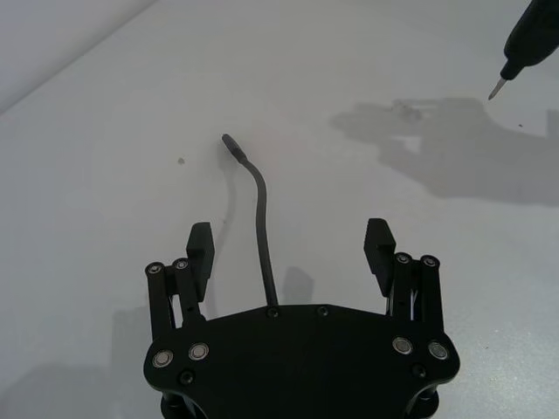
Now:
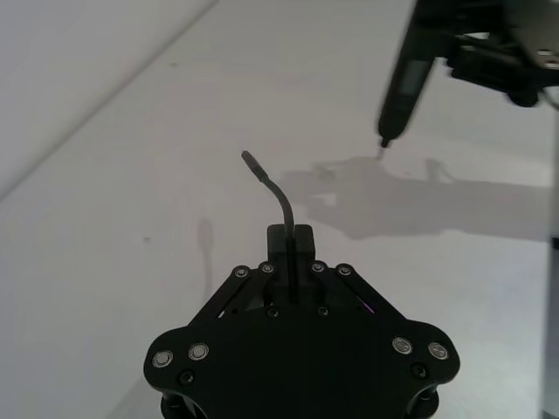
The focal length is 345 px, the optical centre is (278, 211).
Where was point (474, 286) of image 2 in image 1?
out of view
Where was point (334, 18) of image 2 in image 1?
out of view
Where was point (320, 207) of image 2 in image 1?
[396, 151]
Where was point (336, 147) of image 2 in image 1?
[422, 85]
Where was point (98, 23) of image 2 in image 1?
out of view
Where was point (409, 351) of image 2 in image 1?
on the gripper
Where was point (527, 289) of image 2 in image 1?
out of view
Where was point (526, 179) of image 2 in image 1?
out of view
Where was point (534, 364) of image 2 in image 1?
out of view
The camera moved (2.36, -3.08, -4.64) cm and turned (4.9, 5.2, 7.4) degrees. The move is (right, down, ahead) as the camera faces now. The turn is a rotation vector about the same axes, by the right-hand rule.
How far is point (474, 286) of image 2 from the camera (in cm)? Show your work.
Same point in image 1: out of view, so can't triangulate
Estimated depth ≈ 27.3 cm
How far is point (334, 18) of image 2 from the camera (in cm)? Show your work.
Same point in image 1: out of view, so can't triangulate
Estimated depth ≈ 52.4 cm
